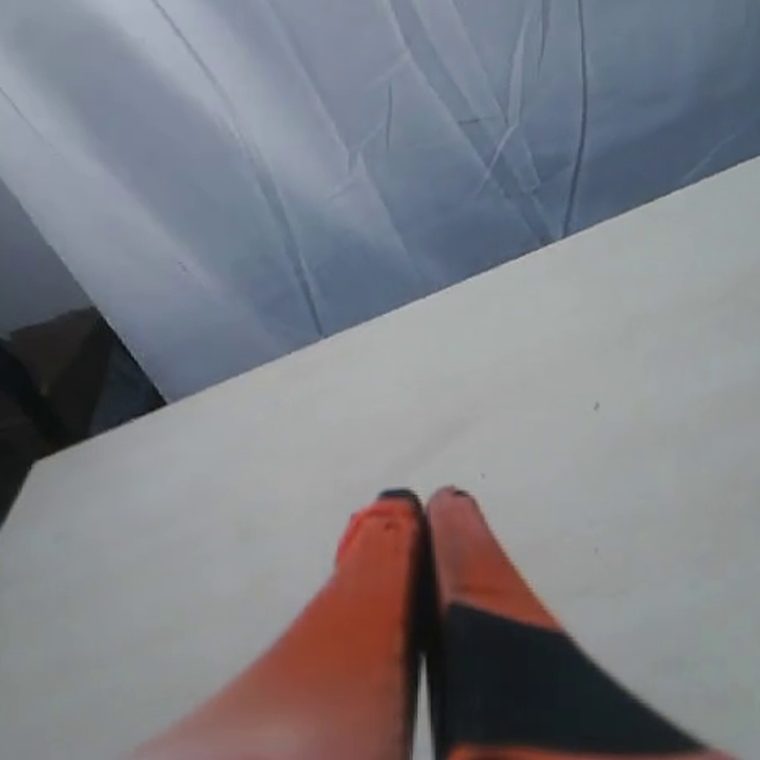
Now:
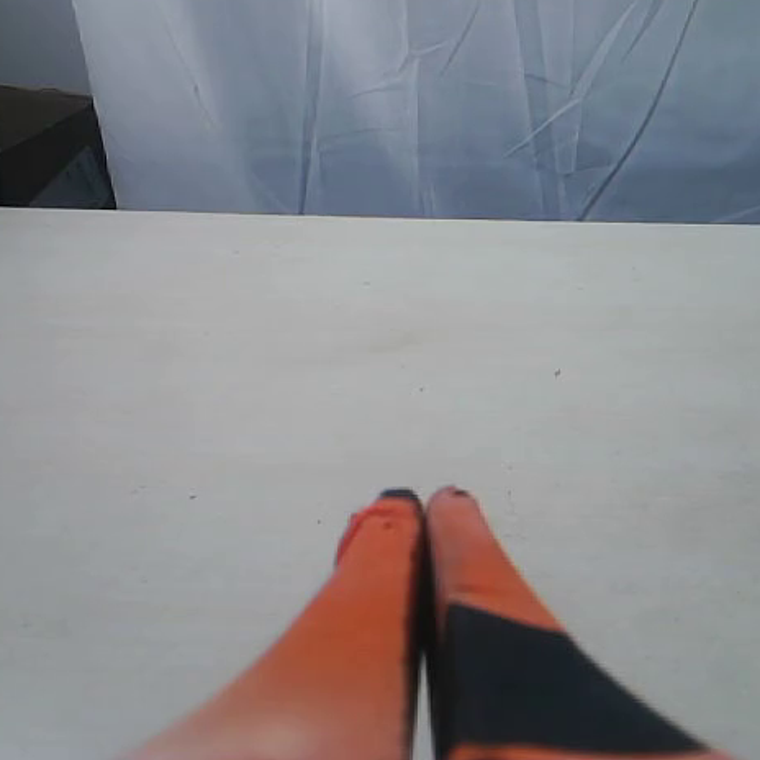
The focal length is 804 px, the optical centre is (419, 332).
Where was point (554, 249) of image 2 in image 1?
[550, 274]
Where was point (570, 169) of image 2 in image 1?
[537, 184]
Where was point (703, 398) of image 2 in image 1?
[735, 370]
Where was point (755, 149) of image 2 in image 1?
[696, 92]
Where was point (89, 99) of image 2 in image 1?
[97, 311]
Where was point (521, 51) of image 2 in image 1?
[446, 106]
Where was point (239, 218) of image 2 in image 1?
[267, 366]
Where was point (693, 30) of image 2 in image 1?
[590, 17]
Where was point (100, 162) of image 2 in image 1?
[132, 359]
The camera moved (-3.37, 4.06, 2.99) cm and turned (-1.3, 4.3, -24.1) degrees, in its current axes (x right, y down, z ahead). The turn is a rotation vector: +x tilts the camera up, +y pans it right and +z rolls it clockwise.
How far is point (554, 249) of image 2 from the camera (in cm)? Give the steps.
Match in image 1: (550, 274)
Lens distortion: small
Corrected for the turn = (550, 274) rotated by (1.3, -4.3, 24.1) degrees = (506, 302)
Shift in y = 302 - 249 = 53 px
Pixels from centre = 302 - 332 = -30 px
Depth = (focal length * move down - pixels from centre * move ahead) / shift = (804 * 4.06 - (-30) * 2.99) / 53 = (3264.24 - (-89.7)) / 53 = 3353.94 / 53 = 63.3 cm
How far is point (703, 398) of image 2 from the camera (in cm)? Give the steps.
Match in image 1: (735, 370)
Lens distortion: small
Corrected for the turn = (735, 370) rotated by (1.3, -4.3, 24.1) degrees = (630, 462)
Shift in x = 630 - 703 = -73 px
Pixels from centre = 630 - 419 = 211 px
Depth = (focal length * move right - pixels from centre * move ahead) / shift = (804 * (-3.37) - 211 * 2.99) / (-73) = (-2709.48 - 630.89) / (-73) = -3340.37 / (-73) = 45.8 cm
